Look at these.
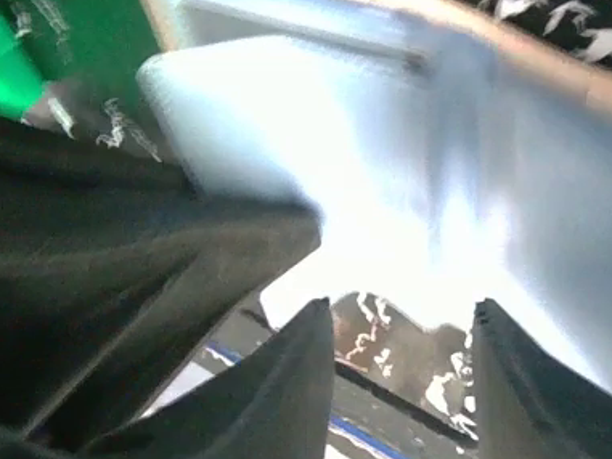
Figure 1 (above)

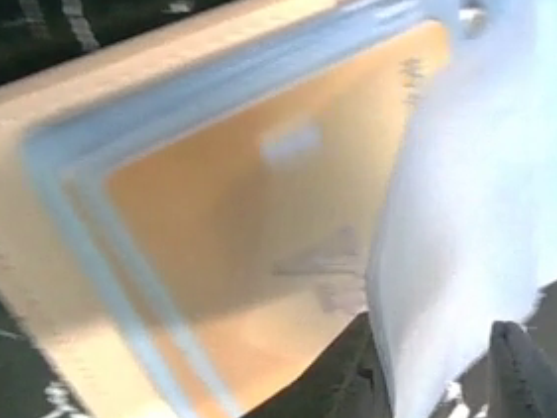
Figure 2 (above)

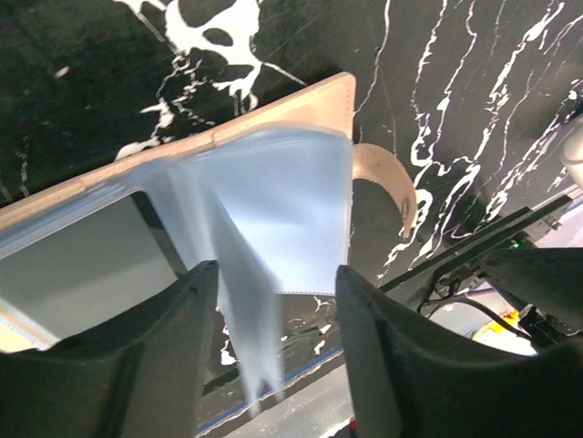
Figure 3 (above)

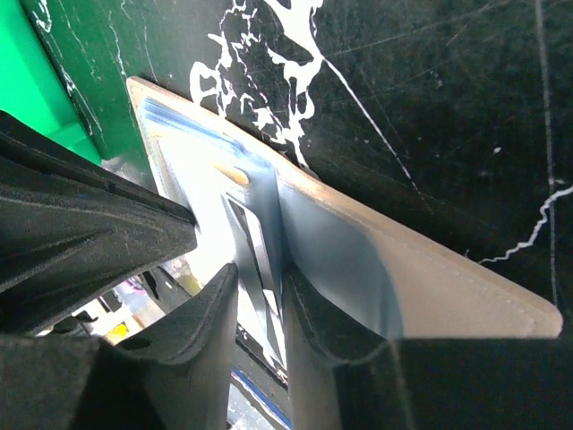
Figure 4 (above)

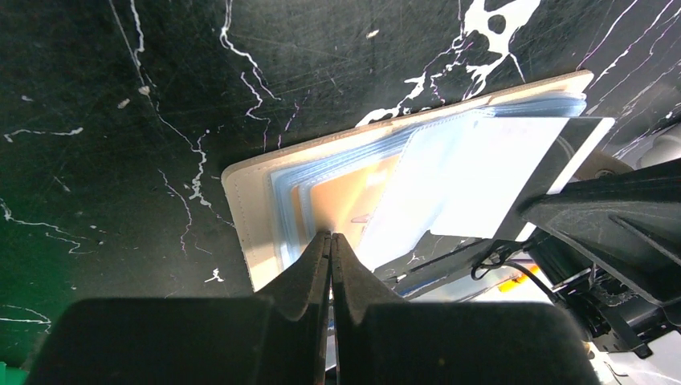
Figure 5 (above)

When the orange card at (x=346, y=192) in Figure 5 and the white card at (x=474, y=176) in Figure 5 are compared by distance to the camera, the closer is the orange card.
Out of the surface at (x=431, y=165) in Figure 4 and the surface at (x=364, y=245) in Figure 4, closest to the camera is the surface at (x=431, y=165) in Figure 4.
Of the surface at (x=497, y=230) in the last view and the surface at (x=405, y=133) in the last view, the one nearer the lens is the surface at (x=405, y=133) in the last view.
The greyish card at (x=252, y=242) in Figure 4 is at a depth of 13.5 cm.
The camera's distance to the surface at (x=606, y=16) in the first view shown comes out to 9.7 cm.
